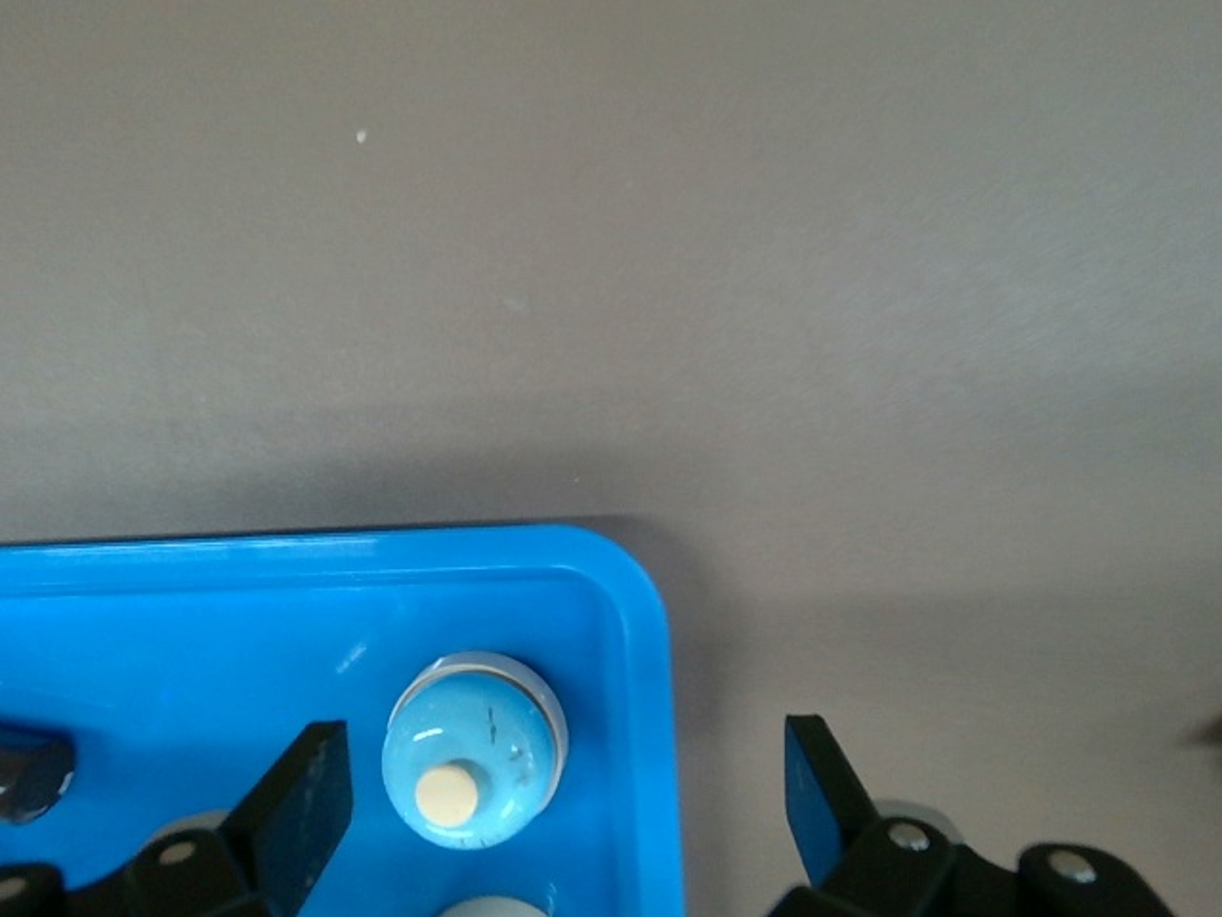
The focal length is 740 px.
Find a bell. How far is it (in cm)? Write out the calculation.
Location: (478, 749)
Opposite edges: (475, 652), (475, 849)
Size in pixels = 849 - 652 = 197 px
Real size ~ 6.3 cm
Distance = focal length * real size / size in pixels = 740 * 6.3 / 197 = 23.7 cm
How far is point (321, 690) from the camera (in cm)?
27.5
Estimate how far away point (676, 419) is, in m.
0.26
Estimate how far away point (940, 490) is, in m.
0.25
